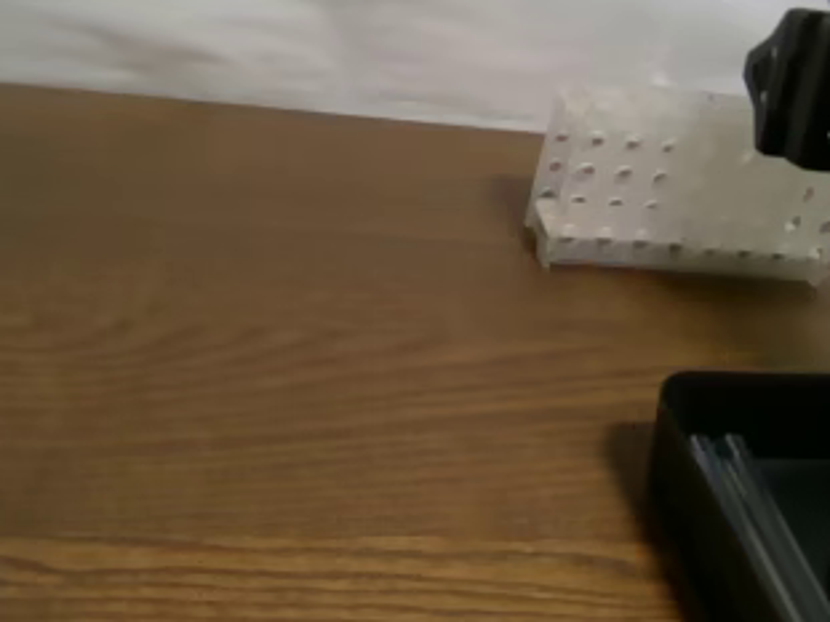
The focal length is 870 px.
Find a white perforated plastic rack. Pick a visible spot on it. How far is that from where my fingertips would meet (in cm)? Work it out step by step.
Where the fingertips would meet: pixel (405, 549), depth ~ 9.6 cm
White perforated plastic rack: pixel (663, 198), depth ~ 49.1 cm
Ahead = object depth - fingertip depth = 49.1 - 9.6 = 39.5 cm
Right of the fingertips ~ 14.8 cm
Down from the fingertips ~ -5.3 cm
Total distance = sqrt(ahead**2 + right**2 + down**2) = sqrt(39.5**2 + 14.8**2 + (-5.3)**2) = 42.5 cm
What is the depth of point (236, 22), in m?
0.610
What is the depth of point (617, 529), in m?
0.338
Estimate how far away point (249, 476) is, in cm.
33.4
